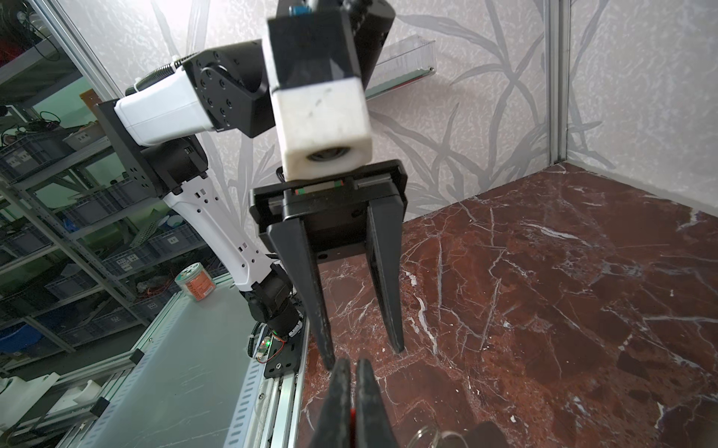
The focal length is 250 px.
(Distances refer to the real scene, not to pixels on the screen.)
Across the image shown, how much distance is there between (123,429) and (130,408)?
0.05 m

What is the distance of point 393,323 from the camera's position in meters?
0.14

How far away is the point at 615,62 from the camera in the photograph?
50.2cm

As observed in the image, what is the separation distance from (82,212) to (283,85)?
2876 millimetres

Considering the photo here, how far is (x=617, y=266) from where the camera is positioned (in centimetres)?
39.1

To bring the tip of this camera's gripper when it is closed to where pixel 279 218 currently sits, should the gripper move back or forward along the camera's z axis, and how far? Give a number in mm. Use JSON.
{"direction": "forward", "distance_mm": 70}

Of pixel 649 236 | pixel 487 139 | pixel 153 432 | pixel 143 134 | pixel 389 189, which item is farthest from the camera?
pixel 487 139

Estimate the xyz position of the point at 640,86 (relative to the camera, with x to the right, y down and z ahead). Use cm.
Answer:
(54.8, -24.6, 47.6)

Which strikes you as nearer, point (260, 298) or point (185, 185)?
point (185, 185)

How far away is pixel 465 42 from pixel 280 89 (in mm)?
705

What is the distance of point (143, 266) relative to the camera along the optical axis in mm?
2199

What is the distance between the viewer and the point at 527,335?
14.20 inches

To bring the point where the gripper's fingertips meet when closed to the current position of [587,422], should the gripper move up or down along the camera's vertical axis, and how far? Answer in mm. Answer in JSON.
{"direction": "down", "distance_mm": 148}

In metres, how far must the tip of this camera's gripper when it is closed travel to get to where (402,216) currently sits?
0.08

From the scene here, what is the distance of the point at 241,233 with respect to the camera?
17.48 inches

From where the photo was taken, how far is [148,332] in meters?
0.78

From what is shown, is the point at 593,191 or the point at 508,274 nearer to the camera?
the point at 508,274

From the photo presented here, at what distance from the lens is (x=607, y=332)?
0.33 metres

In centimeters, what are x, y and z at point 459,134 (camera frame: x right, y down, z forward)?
(30.1, -23.6, 69.6)

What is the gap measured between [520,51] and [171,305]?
1.24 metres

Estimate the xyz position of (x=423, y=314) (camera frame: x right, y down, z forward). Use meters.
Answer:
(0.132, 0.150, 0.456)

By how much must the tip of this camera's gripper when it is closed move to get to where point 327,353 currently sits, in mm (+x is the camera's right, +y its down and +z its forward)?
(-10, 11, 36)

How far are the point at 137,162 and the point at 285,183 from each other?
0.969 feet

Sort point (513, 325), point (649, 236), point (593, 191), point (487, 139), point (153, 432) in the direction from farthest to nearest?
point (487, 139) > point (593, 191) > point (153, 432) > point (649, 236) > point (513, 325)

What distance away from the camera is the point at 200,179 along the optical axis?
15.99 inches

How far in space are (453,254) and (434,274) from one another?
0.221 feet
